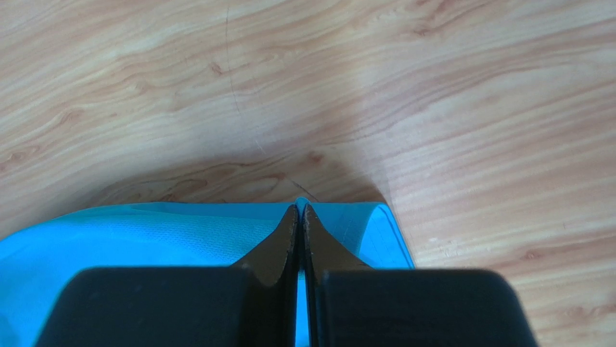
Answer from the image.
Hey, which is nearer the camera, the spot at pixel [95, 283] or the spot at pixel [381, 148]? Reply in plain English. Of the spot at pixel [95, 283] and the spot at pixel [381, 148], the camera is closer to the spot at pixel [95, 283].
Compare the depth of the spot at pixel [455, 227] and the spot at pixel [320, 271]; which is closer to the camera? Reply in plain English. Measured from the camera, the closer of the spot at pixel [455, 227] and the spot at pixel [320, 271] is the spot at pixel [320, 271].
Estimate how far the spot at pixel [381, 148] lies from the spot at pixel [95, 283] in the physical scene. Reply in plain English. Measured in 3D, the distance from the spot at pixel [95, 283] to the spot at pixel [381, 148] is 18.1 centimeters.
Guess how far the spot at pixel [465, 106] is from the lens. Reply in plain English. The camera's distance to the spot at pixel [465, 106] comes out to 18.3 centimeters.
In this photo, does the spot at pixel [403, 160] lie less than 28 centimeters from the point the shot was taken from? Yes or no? Yes.
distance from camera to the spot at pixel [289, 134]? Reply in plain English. Looking through the camera, the spot at pixel [289, 134] is about 20.1 centimeters away.
